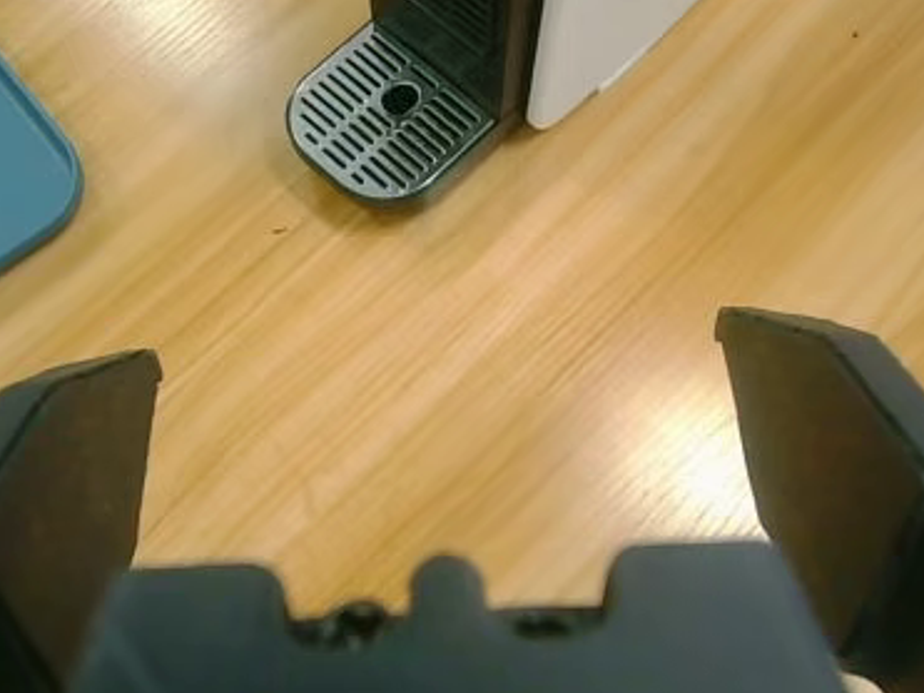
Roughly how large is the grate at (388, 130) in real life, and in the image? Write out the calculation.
Physical span ≈ 8.2 cm
Edge pixels: (316, 69), (442, 175)
Span in pixels = √((442 − 316)² + (175 − 69)²) = 165 px
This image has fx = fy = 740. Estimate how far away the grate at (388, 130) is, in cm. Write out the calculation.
Depth = focal length × physical span / span in pixels = 740 × 8.2 / 165 = 36.8 cm
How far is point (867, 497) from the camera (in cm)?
8.3
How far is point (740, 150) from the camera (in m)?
0.371
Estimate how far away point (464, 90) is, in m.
0.351
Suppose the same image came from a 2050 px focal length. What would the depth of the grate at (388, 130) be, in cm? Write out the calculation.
Depth = focal length × physical span / span in pixels = 2050 × 8.2 / 165 = 101.9 cm
